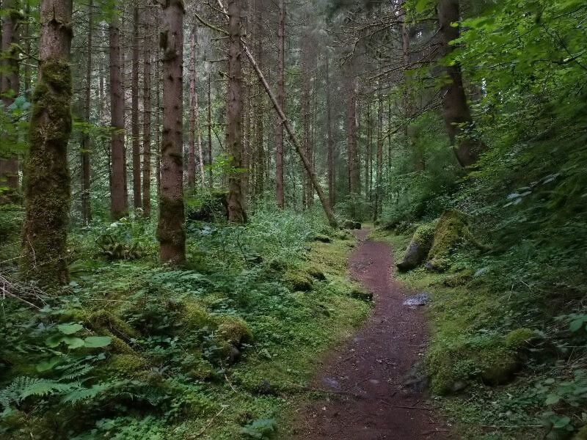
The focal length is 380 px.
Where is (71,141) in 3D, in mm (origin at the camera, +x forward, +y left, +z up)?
(15565, 8956, 3154)

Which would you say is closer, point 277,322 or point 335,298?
point 277,322

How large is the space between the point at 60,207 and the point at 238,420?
10.9ft

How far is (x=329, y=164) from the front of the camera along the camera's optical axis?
31274 mm

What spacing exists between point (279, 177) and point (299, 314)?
14.4 meters

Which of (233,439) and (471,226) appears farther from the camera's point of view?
(471,226)

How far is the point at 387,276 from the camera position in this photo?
10877mm

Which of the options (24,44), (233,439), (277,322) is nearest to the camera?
(233,439)

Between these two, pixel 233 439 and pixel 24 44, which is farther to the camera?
pixel 24 44

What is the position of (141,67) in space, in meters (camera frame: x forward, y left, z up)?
(25.93, 10.25, 10.30)

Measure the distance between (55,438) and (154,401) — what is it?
777 mm

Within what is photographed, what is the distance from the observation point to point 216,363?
4.51m

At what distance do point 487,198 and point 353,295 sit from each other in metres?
3.44

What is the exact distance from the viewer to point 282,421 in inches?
155

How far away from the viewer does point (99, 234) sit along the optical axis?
909cm

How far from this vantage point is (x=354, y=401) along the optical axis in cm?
467

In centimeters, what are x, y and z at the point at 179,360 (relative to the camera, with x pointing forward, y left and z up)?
(419, 124, -153)

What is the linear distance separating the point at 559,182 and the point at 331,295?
4.69 metres

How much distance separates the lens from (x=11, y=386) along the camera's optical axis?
2.94 metres

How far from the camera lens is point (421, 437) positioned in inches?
152

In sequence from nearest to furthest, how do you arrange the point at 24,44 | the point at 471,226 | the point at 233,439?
the point at 233,439 → the point at 471,226 → the point at 24,44

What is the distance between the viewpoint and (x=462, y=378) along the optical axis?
4480 mm

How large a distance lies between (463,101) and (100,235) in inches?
364
